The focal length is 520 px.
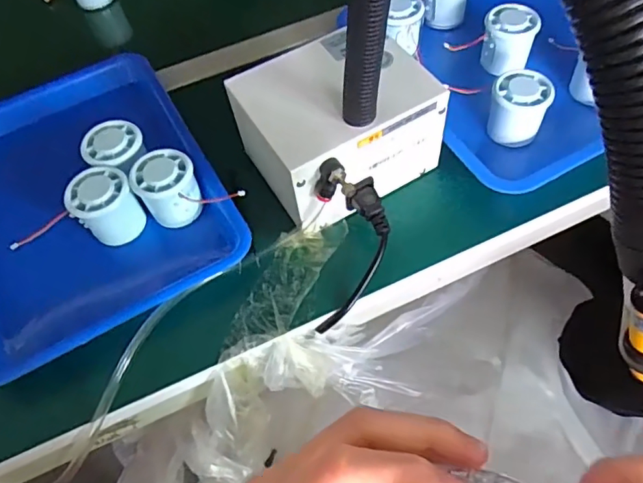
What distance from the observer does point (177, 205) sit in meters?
0.49

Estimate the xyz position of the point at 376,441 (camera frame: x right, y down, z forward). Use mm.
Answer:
(20, 73, 187)

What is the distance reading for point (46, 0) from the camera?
2.466 feet

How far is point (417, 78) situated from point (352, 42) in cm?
9.1

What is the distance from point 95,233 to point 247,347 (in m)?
0.19

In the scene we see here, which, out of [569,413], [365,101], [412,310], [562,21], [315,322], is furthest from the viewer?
[569,413]

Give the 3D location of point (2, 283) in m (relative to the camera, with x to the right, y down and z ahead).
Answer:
(-0.304, 0.040, 0.507)

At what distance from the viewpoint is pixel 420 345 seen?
0.55m

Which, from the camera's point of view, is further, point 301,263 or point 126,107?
point 126,107

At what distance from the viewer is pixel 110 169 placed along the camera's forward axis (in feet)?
1.61

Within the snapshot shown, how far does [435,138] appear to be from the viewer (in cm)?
48.4

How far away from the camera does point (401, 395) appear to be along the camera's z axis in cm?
49.7

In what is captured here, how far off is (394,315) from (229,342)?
0.17 metres

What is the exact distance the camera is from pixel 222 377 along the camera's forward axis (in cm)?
44.3

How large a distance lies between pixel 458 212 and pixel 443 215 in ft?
0.05

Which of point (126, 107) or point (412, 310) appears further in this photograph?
point (126, 107)

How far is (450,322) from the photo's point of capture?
1.872 feet

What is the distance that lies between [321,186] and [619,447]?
0.56 meters

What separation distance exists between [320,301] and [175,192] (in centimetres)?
16.5

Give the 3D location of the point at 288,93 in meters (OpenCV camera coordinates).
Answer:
(-0.029, -0.130, 0.458)

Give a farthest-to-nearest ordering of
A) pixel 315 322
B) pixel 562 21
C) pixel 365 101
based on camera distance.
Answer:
pixel 562 21
pixel 315 322
pixel 365 101

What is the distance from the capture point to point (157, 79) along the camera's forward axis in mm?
607

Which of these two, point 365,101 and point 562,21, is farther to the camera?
point 562,21
